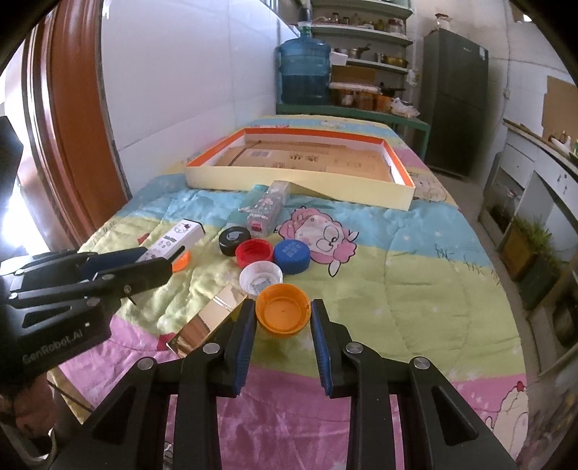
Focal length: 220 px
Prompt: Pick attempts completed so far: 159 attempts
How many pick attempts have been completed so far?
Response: 159 attempts

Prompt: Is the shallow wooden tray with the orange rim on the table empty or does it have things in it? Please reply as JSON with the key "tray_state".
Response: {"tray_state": "empty"}

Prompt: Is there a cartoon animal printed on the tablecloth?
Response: Yes, a pink cartoon animal is printed on the tablecloth.

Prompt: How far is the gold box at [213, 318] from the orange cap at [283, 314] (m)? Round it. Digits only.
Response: 0.04

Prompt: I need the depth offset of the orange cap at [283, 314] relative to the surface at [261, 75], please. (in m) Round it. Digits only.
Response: -0.59

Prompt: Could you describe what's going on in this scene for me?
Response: A black gripper is reaching over a long table covered with a colourful striped cloth printed with cartoon figures. Several small round caps and a few other small items lie on the cloth, with a shallow rectangular tray behind them. In the background there are shelves of kitchenware, a big blue water bottle and a dark fridge-like cabinet.

